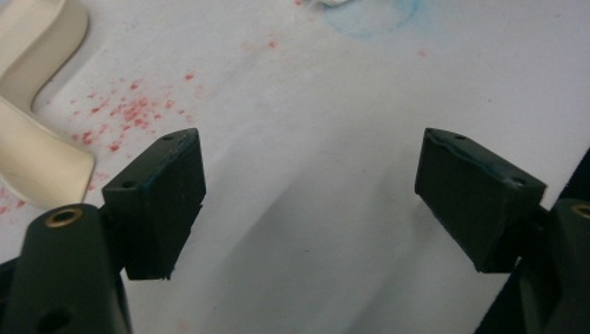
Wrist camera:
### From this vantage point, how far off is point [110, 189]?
7.0 centimeters

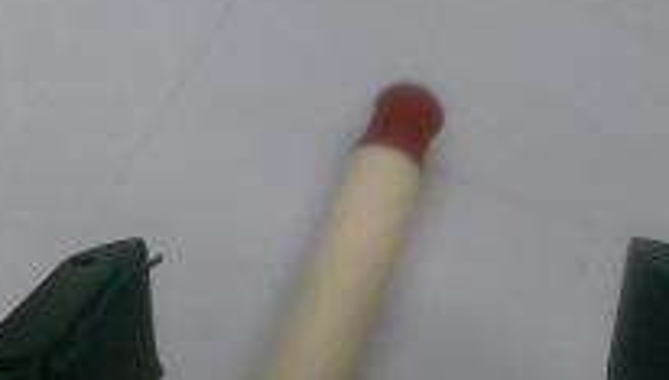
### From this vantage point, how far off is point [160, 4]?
25.1 centimeters

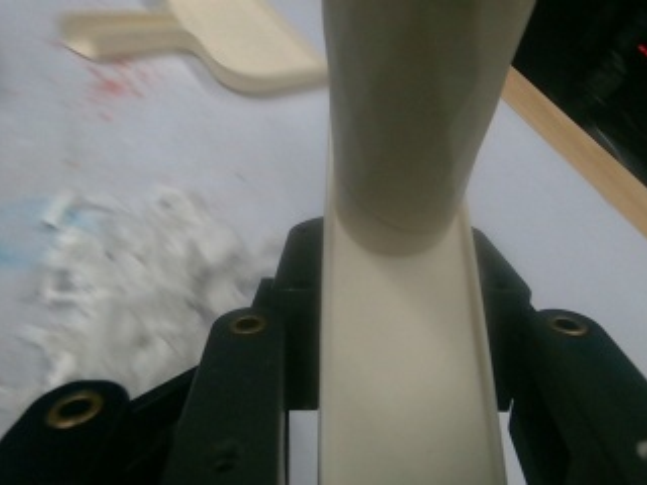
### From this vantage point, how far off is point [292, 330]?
8.0 centimeters

